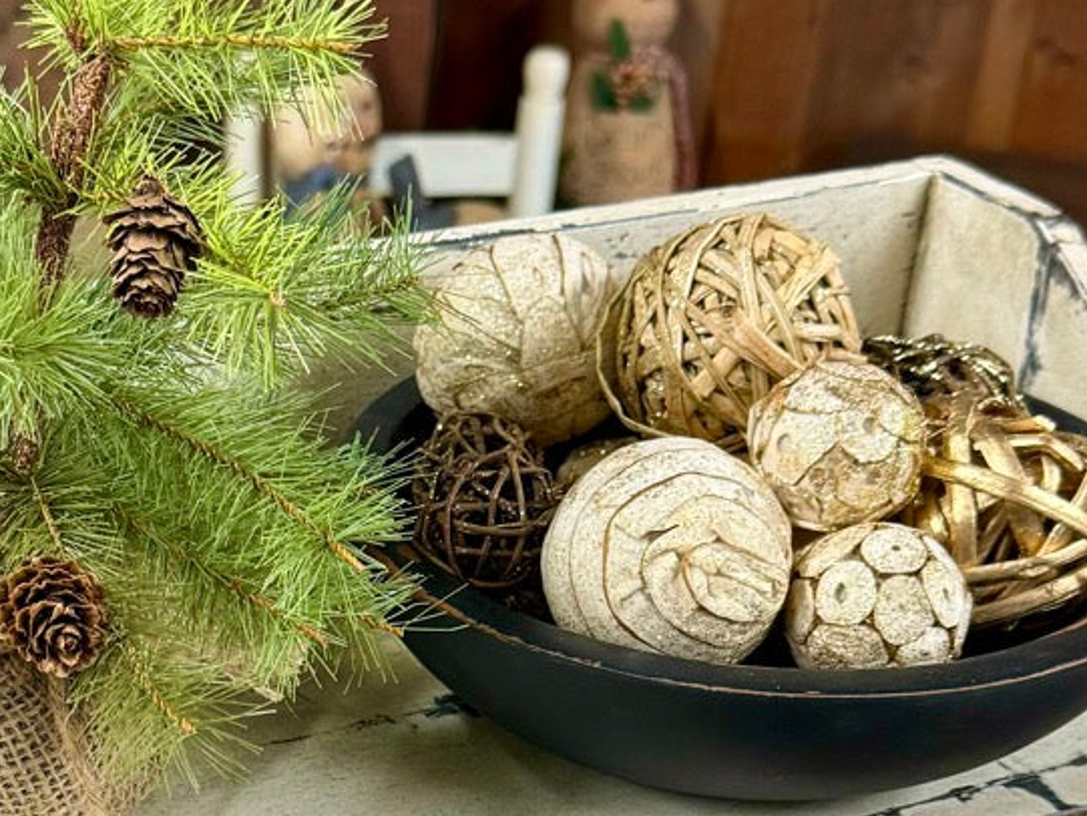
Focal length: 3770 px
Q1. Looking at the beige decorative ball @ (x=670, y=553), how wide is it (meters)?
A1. 0.079

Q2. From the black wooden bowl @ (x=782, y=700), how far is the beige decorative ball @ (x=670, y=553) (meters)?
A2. 0.059

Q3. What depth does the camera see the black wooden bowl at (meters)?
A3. 1.197

